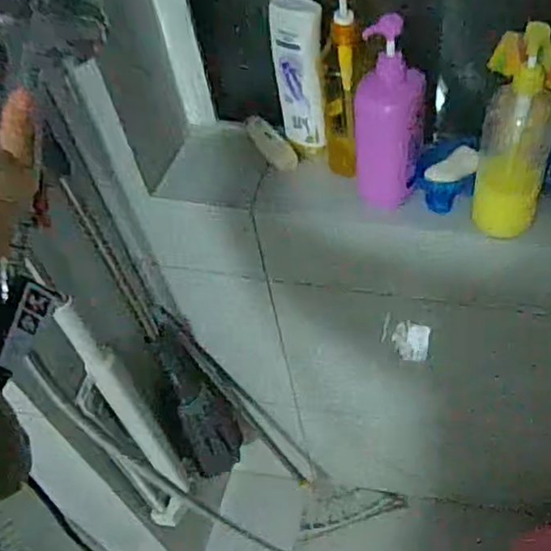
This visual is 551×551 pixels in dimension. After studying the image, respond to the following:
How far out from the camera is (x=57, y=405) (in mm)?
964

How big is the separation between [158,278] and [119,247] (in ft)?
0.331

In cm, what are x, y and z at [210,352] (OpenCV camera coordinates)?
(-12.0, 16.3, 124.3)

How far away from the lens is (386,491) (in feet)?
4.899

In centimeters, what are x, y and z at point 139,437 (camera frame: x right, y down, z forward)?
(-23.3, 29.8, 111.8)

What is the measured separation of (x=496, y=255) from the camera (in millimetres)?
1319

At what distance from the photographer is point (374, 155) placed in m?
0.837

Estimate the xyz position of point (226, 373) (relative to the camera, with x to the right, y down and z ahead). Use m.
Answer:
(-0.093, 0.210, 1.282)

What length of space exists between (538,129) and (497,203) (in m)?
0.107

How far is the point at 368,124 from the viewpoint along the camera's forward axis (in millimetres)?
811

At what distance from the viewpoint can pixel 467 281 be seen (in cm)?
138.7

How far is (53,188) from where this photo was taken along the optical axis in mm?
870

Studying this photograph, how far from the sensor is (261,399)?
1.333 meters

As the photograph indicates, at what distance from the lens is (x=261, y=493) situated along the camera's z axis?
2.386 meters

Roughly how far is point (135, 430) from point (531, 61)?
2.743 ft
